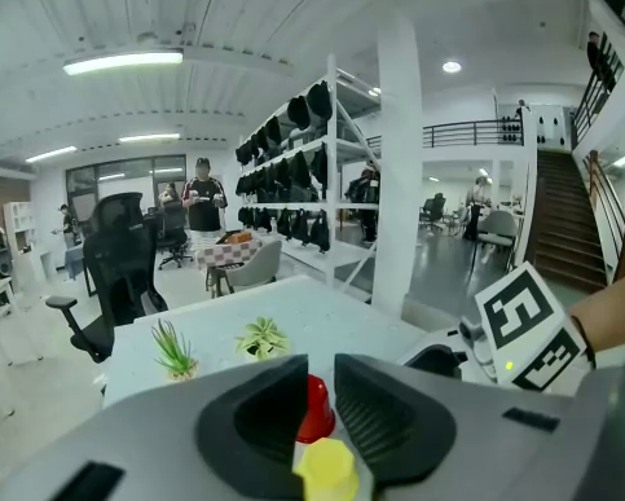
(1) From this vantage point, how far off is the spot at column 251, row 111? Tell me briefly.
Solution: 3.38 metres.
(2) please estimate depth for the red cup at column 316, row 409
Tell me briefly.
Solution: Somewhere near 0.18 metres.
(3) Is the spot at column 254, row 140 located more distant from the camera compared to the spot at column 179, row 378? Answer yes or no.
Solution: yes
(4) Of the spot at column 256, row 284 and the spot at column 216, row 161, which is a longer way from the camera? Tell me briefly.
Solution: My answer is the spot at column 216, row 161.
